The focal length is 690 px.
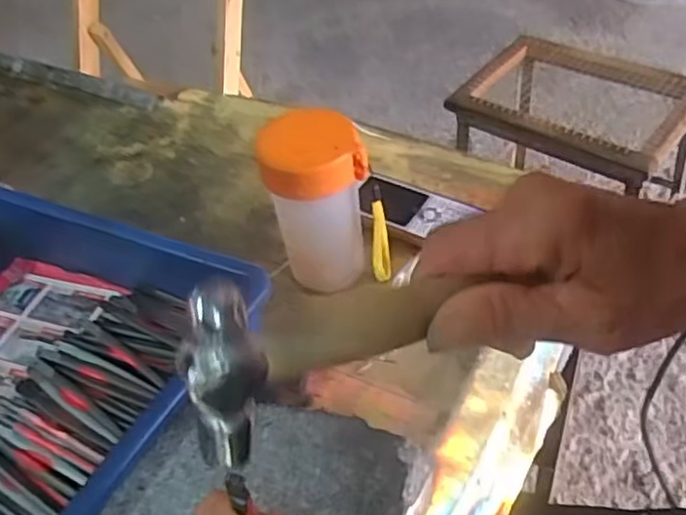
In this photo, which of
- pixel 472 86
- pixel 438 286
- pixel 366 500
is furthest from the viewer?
pixel 472 86

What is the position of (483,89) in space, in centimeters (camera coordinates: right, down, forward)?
(23.1, -27.6, 113.0)

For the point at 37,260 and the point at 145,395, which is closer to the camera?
the point at 145,395

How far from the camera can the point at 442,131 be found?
157.2 centimetres

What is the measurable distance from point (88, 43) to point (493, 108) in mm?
728

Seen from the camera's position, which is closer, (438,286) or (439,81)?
(438,286)

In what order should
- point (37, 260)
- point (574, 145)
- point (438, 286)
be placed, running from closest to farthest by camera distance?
point (438, 286), point (37, 260), point (574, 145)

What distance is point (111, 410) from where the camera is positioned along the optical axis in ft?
1.45

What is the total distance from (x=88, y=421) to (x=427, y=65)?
4.950ft

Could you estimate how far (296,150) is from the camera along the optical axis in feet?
1.49

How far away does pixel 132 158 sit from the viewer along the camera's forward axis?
698mm

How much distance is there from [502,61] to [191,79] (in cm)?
128.6

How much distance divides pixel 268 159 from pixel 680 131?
0.77 meters

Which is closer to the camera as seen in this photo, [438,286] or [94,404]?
[438,286]

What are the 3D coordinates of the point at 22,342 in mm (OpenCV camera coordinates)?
(-246, 66, 532)

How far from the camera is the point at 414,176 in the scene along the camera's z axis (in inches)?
24.99

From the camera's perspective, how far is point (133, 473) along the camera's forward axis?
1.275ft

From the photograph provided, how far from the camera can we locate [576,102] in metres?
1.64

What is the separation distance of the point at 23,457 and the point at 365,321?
30.3 cm

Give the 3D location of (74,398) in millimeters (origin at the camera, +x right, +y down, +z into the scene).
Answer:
(-174, 91, 447)

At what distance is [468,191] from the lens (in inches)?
23.87

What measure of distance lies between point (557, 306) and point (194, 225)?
443mm

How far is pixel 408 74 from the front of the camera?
1748 millimetres
